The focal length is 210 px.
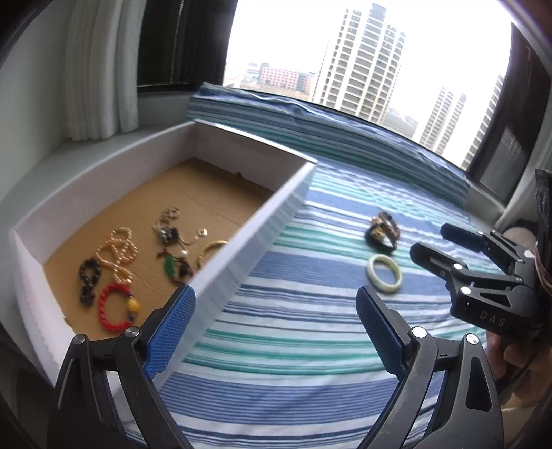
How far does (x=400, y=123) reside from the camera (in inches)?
28.16

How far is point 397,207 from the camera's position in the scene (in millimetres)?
535

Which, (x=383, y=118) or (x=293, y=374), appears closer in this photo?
(x=293, y=374)

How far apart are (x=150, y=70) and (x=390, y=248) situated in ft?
3.384

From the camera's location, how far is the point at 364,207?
19.39 inches

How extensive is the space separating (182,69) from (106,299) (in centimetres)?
82.1

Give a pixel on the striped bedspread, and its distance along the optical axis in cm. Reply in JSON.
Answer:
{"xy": [311, 332], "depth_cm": 25.6}

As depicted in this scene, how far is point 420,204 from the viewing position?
1.930 feet

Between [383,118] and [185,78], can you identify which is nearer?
[185,78]

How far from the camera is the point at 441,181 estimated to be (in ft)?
2.177

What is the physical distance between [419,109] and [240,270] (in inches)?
38.08

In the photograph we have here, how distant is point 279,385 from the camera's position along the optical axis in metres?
0.198

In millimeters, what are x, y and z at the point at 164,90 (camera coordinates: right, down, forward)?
(-428, -541, 624)

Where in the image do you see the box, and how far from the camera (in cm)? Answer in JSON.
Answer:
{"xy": [242, 256], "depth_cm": 22.8}

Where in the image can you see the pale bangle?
(384,273)

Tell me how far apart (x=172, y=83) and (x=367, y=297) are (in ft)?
3.086

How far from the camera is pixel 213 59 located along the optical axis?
0.566 metres

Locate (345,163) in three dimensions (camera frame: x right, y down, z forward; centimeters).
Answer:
(23.7, -21.6, 65.4)

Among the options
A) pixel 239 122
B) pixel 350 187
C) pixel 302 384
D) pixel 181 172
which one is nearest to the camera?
pixel 302 384

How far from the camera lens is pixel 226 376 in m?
0.195
